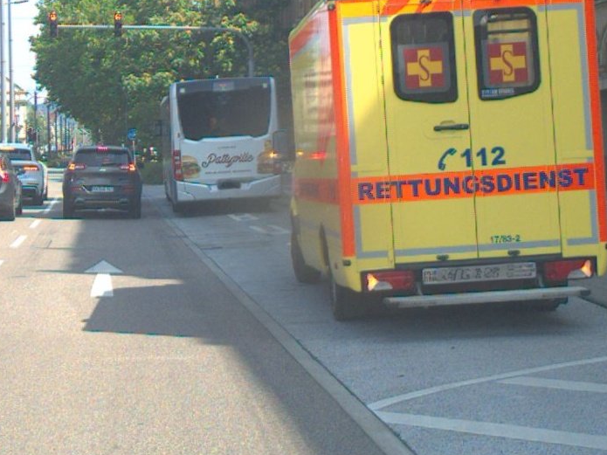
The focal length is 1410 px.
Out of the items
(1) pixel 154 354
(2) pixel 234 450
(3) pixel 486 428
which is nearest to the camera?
(2) pixel 234 450

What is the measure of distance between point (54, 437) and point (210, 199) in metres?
25.2

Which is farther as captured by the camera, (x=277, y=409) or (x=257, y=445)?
(x=277, y=409)

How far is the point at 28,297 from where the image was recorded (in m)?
14.5

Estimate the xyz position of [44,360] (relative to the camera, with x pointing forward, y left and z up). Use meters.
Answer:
(10.01, 1.84, -0.91)

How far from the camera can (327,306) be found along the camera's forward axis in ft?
44.8

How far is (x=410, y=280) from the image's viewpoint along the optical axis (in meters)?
11.3

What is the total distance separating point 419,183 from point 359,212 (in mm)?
566

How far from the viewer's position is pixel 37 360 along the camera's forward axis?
1012cm

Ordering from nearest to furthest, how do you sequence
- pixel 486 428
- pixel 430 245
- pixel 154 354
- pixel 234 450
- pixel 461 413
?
pixel 234 450
pixel 486 428
pixel 461 413
pixel 154 354
pixel 430 245

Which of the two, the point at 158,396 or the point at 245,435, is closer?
the point at 245,435

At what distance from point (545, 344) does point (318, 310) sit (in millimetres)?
2991

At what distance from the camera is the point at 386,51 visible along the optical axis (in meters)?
14.8

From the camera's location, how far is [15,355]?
10187 millimetres

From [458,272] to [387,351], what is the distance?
3.01 feet

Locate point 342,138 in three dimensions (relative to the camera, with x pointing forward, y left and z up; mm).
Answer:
(11154, -303, 668)

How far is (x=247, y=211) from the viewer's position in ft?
108

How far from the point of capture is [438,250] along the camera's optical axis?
1125cm

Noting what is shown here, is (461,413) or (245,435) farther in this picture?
(461,413)

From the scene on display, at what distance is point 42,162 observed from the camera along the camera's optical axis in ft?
134

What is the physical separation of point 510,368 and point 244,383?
1779 millimetres

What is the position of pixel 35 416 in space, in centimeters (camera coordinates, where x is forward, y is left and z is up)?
(795, 152, -102)

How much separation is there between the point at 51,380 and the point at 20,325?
311cm
